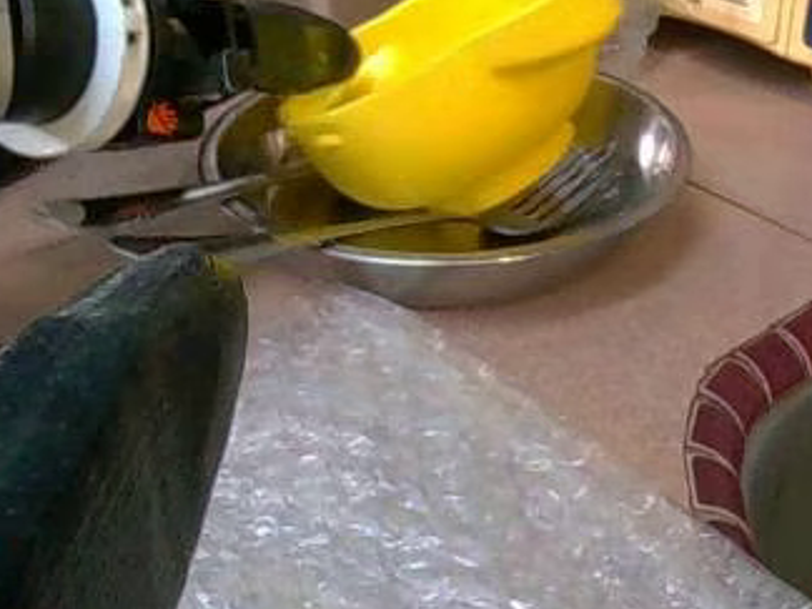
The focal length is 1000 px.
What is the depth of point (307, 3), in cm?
45.2
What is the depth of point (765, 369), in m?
0.281
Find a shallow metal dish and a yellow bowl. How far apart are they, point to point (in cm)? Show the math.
Shallow metal dish: pixel (434, 266), depth ≈ 28.3 cm
Yellow bowl: pixel (474, 78), depth ≈ 28.4 cm
Offset in the image plane ≈ 5.4 cm
Depth offset = 28.4 - 28.3 = 0.1 cm
Distance = √(offset in the image plane² + depth offset²) = √(5.4² + 0.1²) = 5.4 cm
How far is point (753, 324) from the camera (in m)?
0.295
